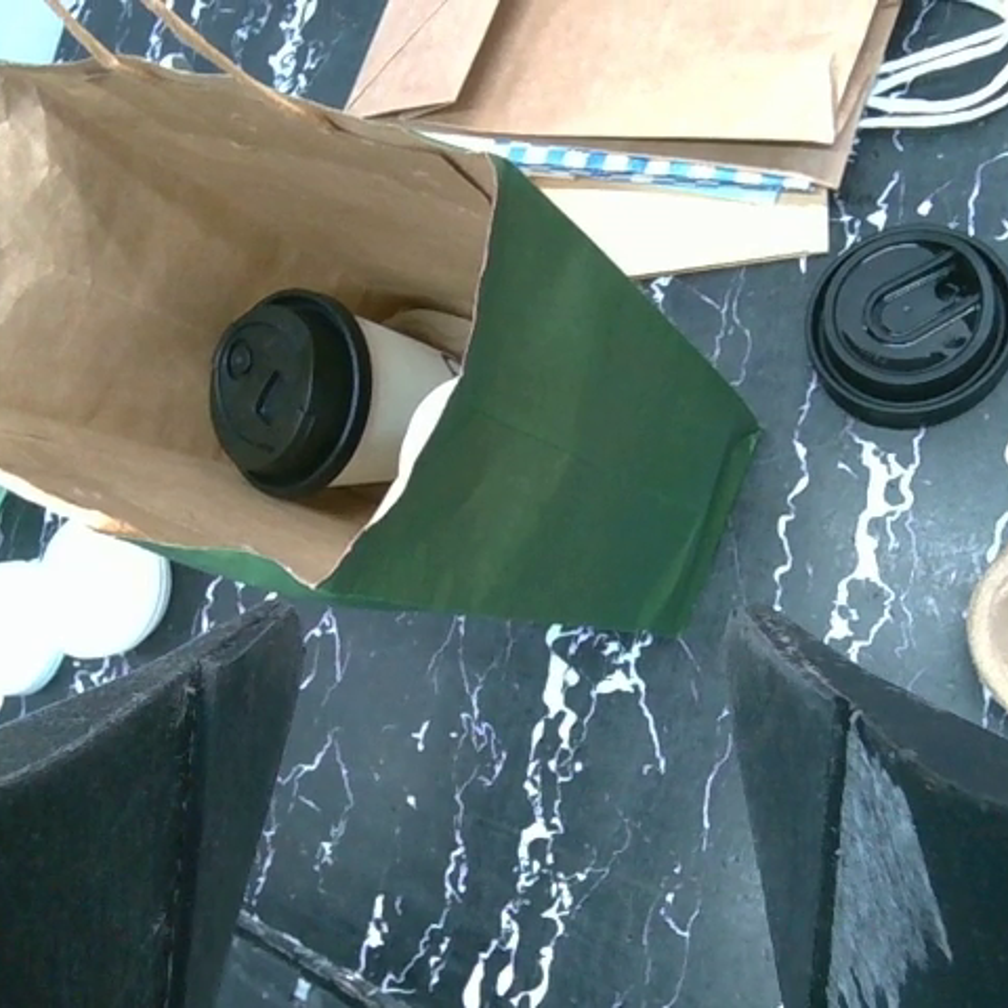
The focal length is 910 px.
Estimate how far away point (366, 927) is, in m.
0.482
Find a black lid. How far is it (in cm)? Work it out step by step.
Position in the image: (914, 316)
Endpoints: (913, 225), (913, 425)
Span in pixels = 425 - 225 = 200 px
Actual span ≈ 8.7 cm
Distance = focal length · actual span / span in pixels = 910 · 8.7 / 200 = 39.6 cm
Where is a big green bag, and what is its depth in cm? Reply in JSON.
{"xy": [148, 194], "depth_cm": 35.4}
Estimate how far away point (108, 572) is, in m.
0.567
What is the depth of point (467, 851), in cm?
46.5
